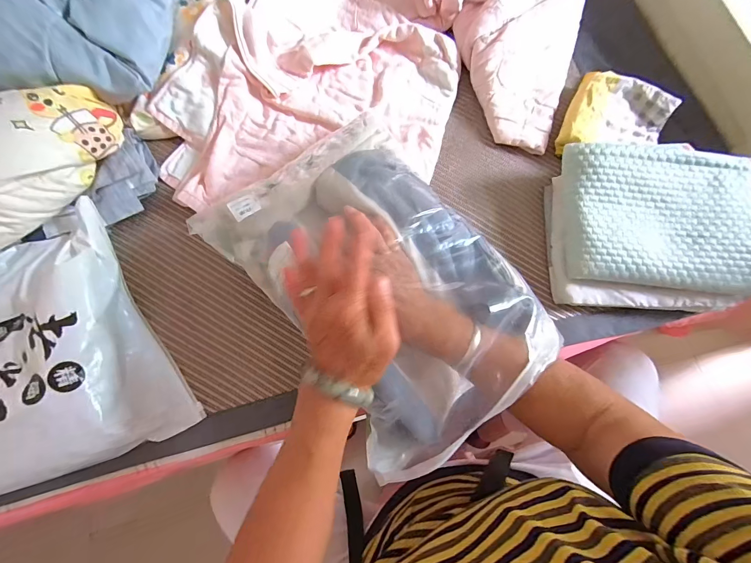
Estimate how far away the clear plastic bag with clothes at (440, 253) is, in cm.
38.3
